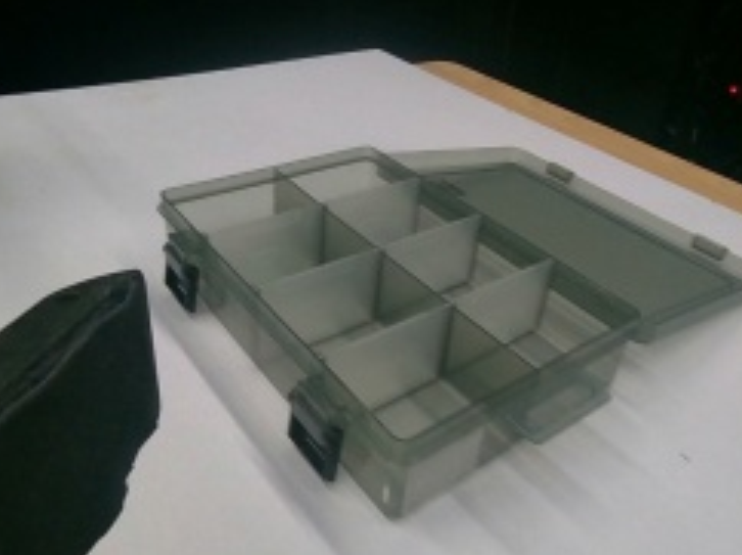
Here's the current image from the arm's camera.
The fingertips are 135 mm off the tabletop.
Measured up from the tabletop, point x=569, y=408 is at 16 mm.
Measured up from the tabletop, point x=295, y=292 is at 34 mm.
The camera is 199 mm above the tabletop.
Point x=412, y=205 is 27 mm above the tabletop.
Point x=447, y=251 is 27 mm above the tabletop.
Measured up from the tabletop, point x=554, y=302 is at 23 mm.
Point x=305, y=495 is 0 mm above the tabletop.
